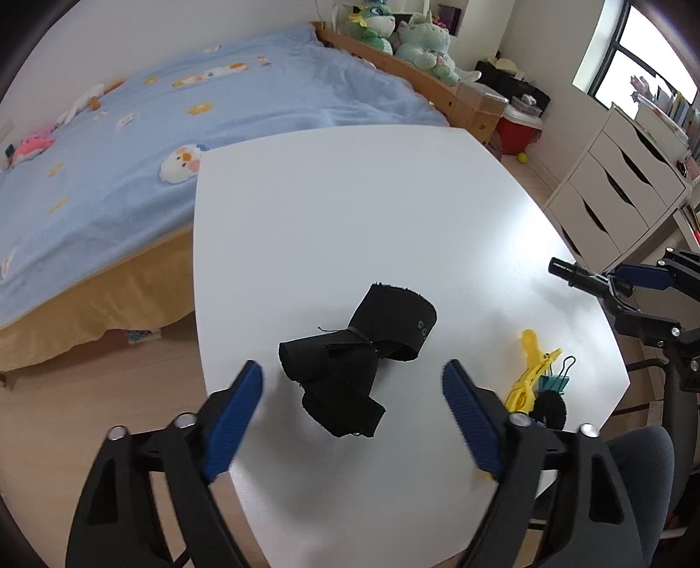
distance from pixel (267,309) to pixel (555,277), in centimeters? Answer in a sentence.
The estimated distance from pixel (555,277) to pixel (267,309) is 24.3 cm.
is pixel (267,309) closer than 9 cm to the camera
No.
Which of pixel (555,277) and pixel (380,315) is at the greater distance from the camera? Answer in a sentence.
Between pixel (380,315) and pixel (555,277), the one that lies farther from the camera is pixel (555,277).
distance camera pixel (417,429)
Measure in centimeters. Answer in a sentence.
The camera depth at pixel (417,429) is 13.3 cm.
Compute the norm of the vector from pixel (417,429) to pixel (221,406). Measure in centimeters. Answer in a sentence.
Pixel (221,406) lies at a distance from pixel (417,429) of about 10.3 cm.
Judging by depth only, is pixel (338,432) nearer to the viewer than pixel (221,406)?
No.
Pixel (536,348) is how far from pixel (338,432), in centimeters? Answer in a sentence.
The Euclidean distance from pixel (338,432) to pixel (536,348) measures 13.7 cm.
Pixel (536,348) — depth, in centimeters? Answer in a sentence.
The distance from the camera to pixel (536,348) is 14.8 cm.
